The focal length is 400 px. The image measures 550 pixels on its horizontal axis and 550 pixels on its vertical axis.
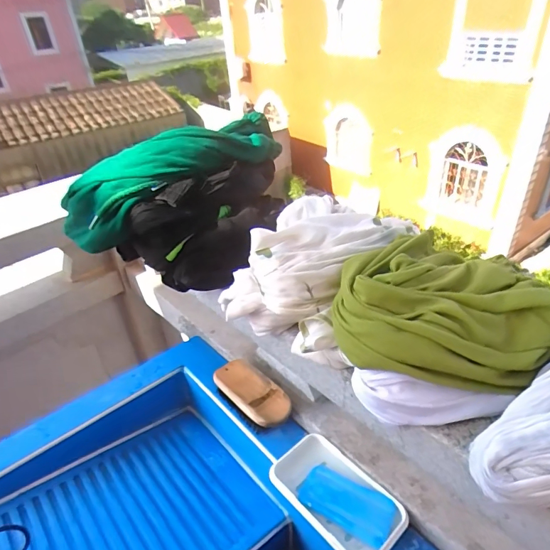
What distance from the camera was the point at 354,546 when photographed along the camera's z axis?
431mm

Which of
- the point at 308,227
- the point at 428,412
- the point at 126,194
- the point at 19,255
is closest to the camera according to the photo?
the point at 428,412

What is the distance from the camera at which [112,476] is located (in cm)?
57.6

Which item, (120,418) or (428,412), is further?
(120,418)

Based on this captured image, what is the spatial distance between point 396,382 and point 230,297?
0.208 metres

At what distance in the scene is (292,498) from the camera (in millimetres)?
467

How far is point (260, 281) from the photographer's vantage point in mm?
406

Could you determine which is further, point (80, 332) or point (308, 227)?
point (80, 332)

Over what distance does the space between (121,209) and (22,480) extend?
15.34 inches

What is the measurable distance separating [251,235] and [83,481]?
439 mm

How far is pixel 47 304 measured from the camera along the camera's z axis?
806mm

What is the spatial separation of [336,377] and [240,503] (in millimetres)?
285

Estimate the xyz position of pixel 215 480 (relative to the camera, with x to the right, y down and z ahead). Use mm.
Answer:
(-88, 305, 598)

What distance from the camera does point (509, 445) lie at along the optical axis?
0.272 m

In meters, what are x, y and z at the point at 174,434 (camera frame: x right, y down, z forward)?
(-0.163, 0.259, 0.653)

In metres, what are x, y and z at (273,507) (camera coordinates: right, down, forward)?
(-0.001, 0.324, 0.563)

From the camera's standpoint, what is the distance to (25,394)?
2.856ft

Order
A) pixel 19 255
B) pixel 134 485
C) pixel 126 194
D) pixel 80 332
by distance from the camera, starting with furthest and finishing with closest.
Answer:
pixel 80 332 → pixel 19 255 → pixel 134 485 → pixel 126 194

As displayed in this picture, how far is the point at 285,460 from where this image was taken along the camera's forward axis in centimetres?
50.6

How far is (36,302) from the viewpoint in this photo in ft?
2.637

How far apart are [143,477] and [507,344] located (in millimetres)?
507

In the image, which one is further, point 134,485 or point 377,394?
point 134,485
